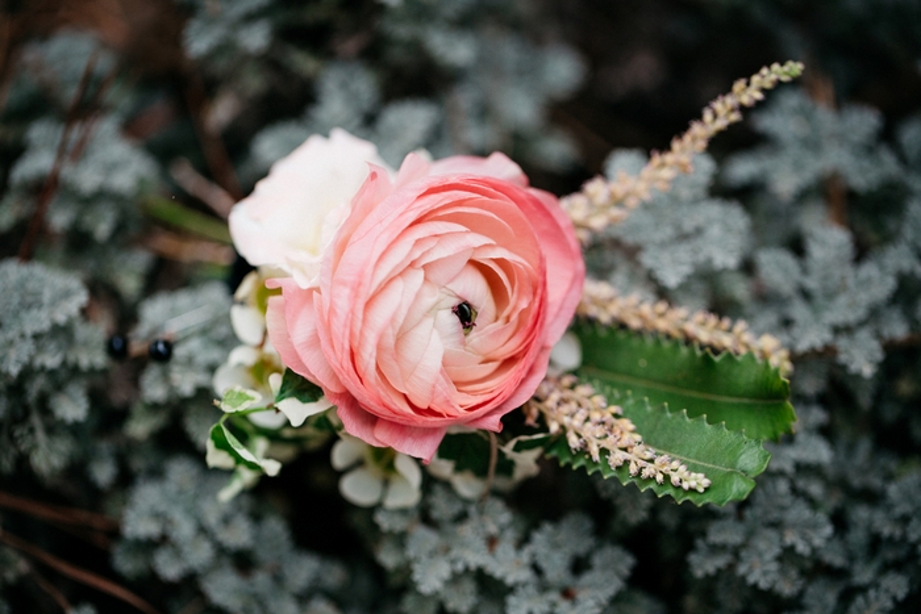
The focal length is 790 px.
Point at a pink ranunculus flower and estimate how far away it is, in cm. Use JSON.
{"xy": [432, 301], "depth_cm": 15.2}
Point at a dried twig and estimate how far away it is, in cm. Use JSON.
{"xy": [671, 162], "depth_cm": 17.3}
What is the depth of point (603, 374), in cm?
18.4
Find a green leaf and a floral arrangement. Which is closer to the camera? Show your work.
Green leaf: at (688, 379), depth ≈ 17.6 cm
Floral arrangement: at (476, 331), depth ≈ 15.5 cm
Depths: 15.5 < 17.6
Answer: floral arrangement
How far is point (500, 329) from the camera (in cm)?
15.6
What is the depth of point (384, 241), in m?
0.146
